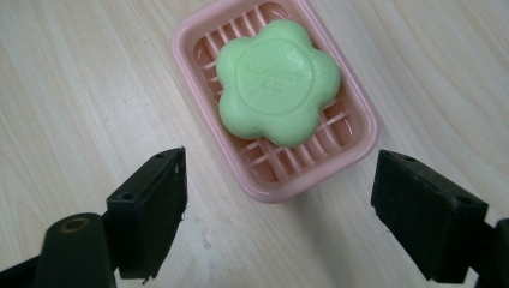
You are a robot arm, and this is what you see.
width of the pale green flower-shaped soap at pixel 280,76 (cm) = 5.8
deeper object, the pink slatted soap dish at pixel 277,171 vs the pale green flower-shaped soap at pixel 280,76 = pink slatted soap dish
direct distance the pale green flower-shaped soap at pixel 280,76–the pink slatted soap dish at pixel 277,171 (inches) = 2.1
